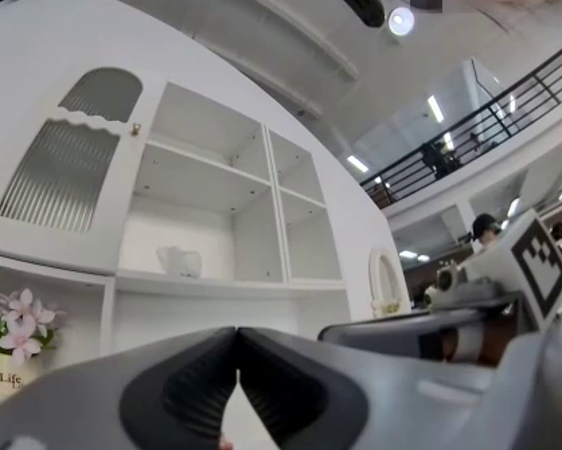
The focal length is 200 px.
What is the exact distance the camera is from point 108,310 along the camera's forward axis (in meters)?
0.23

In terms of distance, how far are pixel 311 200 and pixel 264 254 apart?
0.972 ft

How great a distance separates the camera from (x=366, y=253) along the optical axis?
159.8 centimetres

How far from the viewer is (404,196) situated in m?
4.74

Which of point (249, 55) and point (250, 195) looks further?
point (249, 55)

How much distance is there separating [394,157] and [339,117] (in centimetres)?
190.5

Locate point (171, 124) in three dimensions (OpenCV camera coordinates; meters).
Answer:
(-0.413, -0.406, 0.667)

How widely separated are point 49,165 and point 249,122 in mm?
691

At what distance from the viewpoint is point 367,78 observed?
4.36 metres

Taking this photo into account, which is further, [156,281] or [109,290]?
[156,281]

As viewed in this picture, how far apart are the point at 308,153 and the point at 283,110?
3.197 ft

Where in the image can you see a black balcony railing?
[523, 90]

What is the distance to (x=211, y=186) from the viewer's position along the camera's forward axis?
23.23 inches

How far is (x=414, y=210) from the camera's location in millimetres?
4081

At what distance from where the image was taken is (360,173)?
607.9 cm

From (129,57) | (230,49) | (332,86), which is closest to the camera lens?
(129,57)

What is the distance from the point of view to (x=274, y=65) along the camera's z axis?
13.145 feet

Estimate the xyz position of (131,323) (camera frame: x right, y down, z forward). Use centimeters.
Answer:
(-38.8, 27.2, 41.3)
